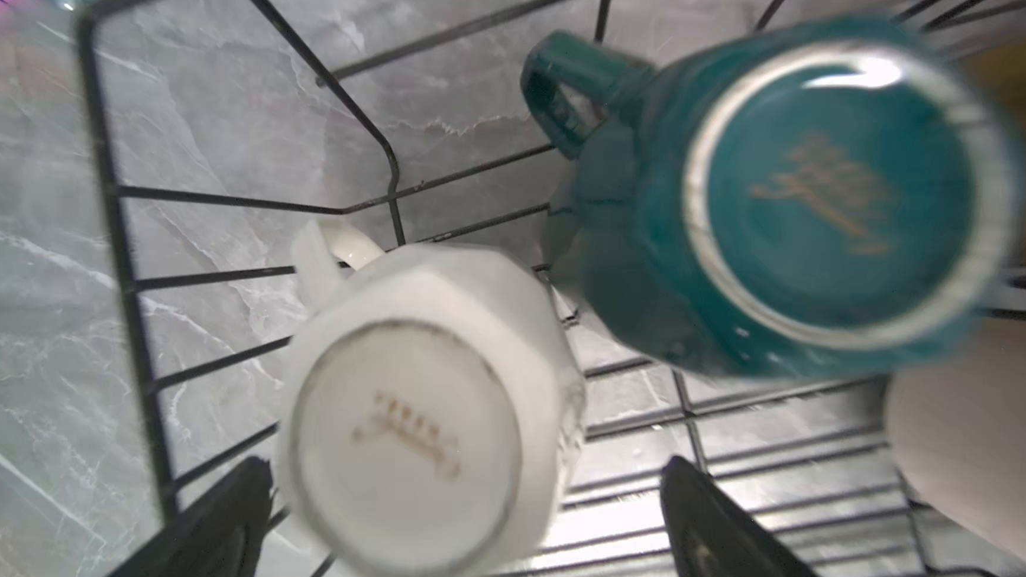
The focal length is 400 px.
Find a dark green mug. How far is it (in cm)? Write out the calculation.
Location: (783, 221)
Edge pixels: (767, 33), (786, 374)
Size in pixels = √((786 − 767)² + (374 − 33)²) = 342 px
Real size ≈ 5.4 cm
Depth = focal length × real size / size in pixels = 400 × 5.4 / 342 = 6.3 cm
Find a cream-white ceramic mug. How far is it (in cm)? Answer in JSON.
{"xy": [432, 433], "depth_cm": 7.5}
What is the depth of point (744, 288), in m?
0.07
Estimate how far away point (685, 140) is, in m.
0.07
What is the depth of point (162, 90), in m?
0.24
